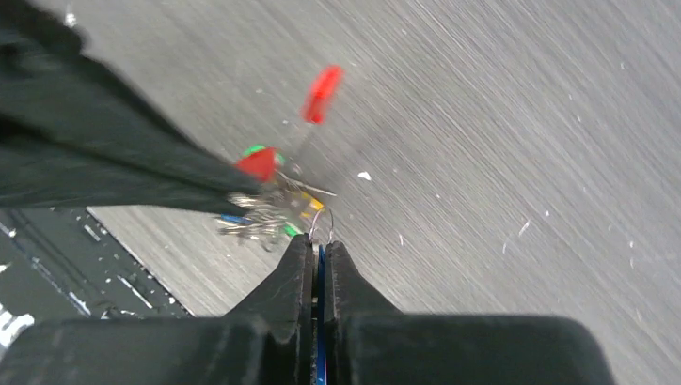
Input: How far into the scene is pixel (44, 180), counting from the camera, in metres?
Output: Roughly 0.100m
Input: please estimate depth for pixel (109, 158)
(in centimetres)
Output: Roughly 11.1cm
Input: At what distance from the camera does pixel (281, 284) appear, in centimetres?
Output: Roughly 9.8cm
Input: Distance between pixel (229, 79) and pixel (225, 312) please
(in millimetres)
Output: Roughly 200mm
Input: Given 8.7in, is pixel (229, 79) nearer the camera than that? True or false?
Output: False
